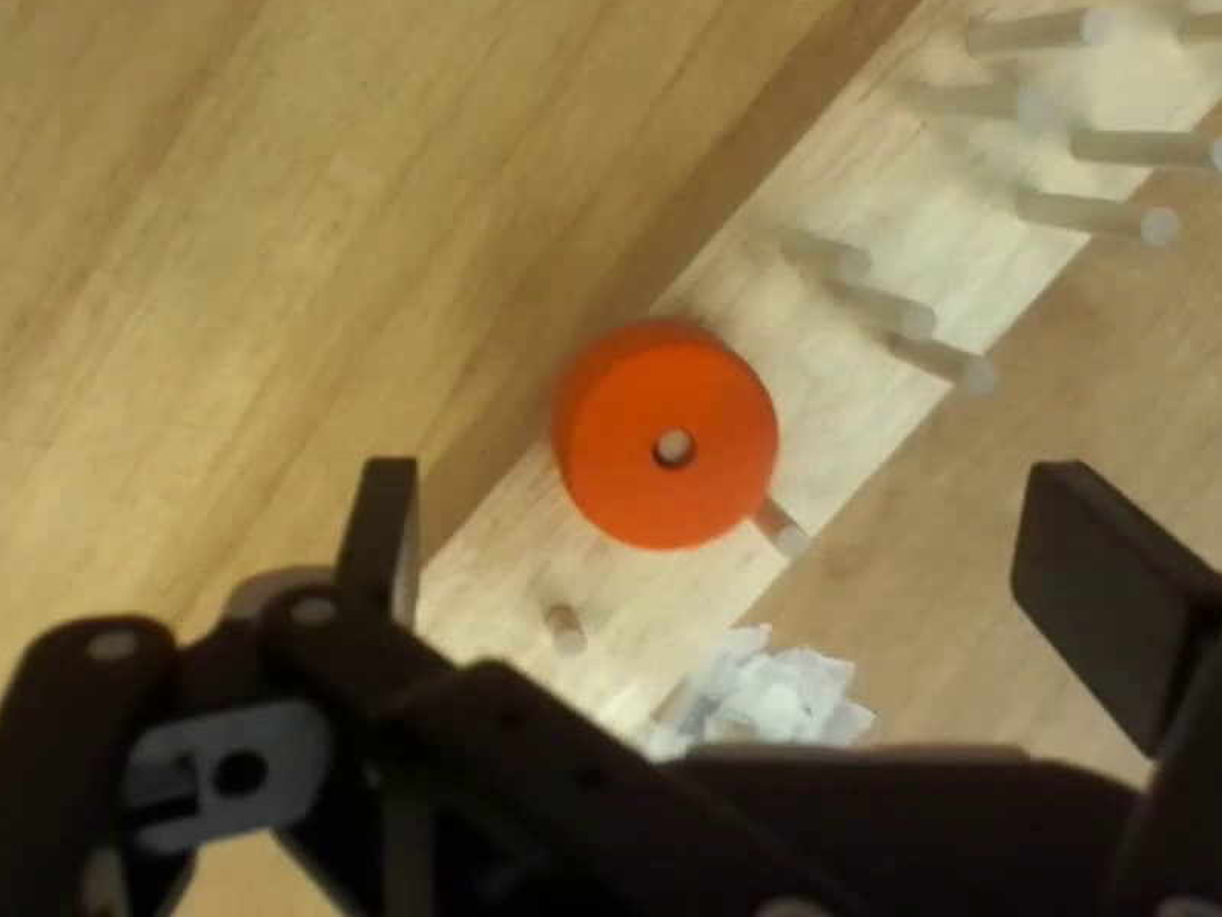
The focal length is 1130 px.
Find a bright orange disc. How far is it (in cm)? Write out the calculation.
Location: (662, 420)
Opposite edges: (565, 484), (762, 386)
Span in pixels = √((762 - 565)² + (484 - 386)²) = 220 px
Actual span ≈ 3.7 cm
Depth = focal length · actual span / span in pixels = 1130 · 3.7 / 220 = 19.0 cm
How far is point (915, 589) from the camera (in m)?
0.23
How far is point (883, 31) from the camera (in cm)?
20.2
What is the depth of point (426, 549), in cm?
21.4
